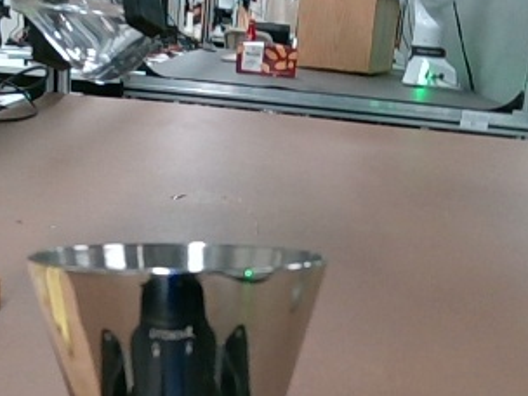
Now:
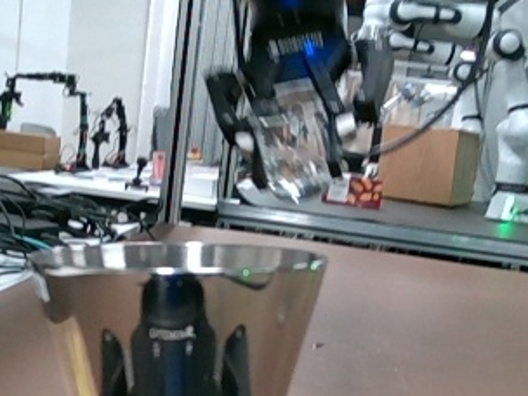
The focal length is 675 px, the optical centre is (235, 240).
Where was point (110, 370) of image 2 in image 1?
on the gripper
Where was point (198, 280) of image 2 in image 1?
moved
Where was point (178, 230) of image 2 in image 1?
[66, 99]
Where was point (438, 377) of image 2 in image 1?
[297, 220]
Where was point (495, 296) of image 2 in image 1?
[386, 149]
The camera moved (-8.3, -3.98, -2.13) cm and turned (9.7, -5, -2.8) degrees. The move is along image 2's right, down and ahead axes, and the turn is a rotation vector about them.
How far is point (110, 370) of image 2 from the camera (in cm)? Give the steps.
In image 1: it moves with the camera, so can't triangulate
Depth by eye ~ 9.7 cm
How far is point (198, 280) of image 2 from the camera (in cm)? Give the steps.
In image 1: it moved, so can't triangulate
Depth by eye ~ 9.3 cm
